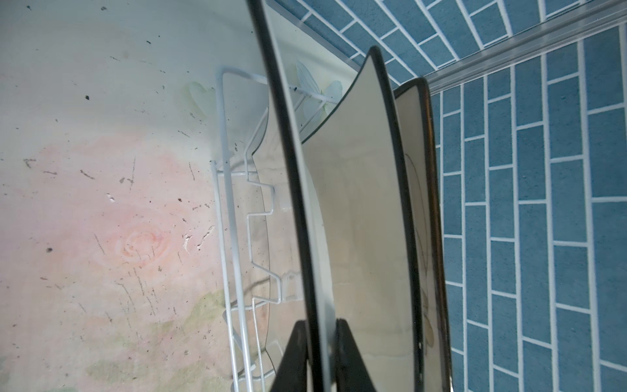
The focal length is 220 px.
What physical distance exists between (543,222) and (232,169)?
49.8cm

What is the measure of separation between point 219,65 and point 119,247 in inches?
8.26

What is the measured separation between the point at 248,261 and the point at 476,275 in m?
0.432

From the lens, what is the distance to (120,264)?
200mm

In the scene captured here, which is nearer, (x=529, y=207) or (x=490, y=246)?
(x=529, y=207)

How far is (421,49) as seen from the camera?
42.3cm

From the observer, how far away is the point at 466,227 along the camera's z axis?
1.486ft

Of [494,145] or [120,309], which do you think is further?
[494,145]

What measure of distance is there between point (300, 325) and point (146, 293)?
206 mm

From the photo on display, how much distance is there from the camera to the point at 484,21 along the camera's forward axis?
0.361m

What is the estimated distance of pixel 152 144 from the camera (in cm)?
21.8

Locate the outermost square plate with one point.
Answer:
(298, 203)

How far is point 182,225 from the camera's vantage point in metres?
0.233

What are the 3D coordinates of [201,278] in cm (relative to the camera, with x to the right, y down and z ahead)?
(-12.9, 7.6, 24.4)

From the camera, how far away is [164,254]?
0.222 meters

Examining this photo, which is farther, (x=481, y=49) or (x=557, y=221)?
(x=481, y=49)

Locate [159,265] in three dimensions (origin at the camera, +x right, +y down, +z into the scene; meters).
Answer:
(-0.159, 0.056, 0.219)

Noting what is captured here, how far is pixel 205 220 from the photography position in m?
0.248
